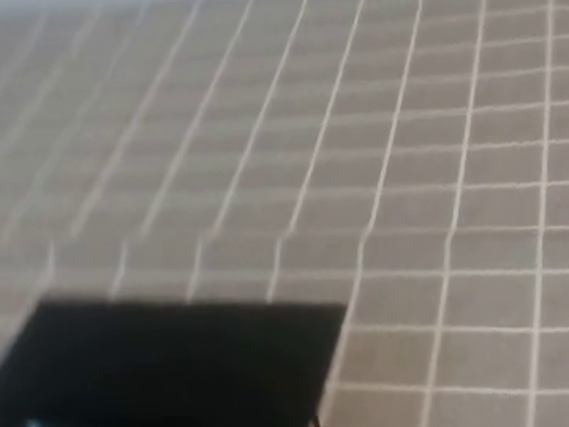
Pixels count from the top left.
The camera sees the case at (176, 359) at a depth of 44.2 cm.
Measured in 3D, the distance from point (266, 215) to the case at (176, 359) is 15.0 cm.
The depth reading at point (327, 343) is 43.2 cm.
